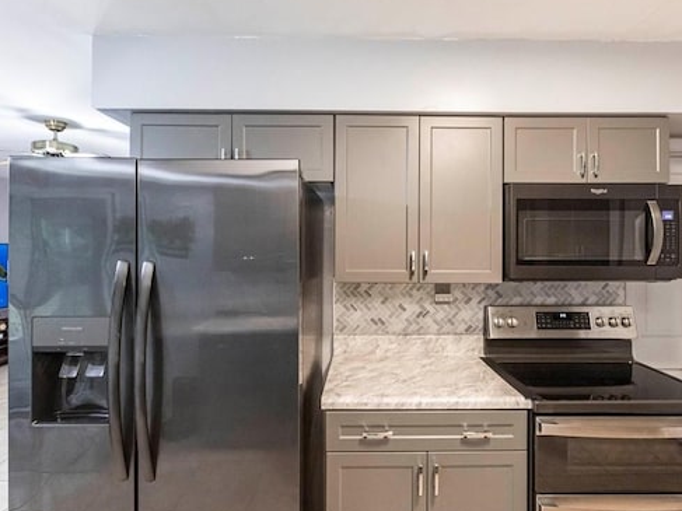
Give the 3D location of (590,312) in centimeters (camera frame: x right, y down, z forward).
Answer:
(131, 30, 229)

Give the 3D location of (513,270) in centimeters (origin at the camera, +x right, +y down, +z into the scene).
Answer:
(79, 7, 202)

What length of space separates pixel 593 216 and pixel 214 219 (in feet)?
5.42

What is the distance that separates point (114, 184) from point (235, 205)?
44 cm

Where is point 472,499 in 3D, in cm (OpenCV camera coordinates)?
(51, 94, 172)

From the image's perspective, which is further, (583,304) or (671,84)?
(583,304)

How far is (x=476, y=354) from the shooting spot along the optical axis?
2360 millimetres

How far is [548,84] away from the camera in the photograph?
1998mm

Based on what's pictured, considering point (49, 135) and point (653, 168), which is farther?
point (49, 135)

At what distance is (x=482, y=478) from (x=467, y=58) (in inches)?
70.2

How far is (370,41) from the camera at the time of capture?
6.70 ft

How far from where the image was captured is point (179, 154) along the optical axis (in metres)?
2.09

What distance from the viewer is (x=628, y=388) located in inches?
73.0

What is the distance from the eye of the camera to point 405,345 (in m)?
2.40

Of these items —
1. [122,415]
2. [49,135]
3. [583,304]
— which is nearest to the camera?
[122,415]

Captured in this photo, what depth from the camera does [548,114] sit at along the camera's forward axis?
201cm

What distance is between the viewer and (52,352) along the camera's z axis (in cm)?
169

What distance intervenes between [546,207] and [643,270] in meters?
0.53

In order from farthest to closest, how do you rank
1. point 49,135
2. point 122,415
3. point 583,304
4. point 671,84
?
point 49,135
point 583,304
point 671,84
point 122,415

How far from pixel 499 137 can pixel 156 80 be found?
1563 millimetres

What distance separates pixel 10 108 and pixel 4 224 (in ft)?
13.7

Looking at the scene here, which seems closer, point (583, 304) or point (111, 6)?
point (111, 6)

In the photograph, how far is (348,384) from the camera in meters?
1.92
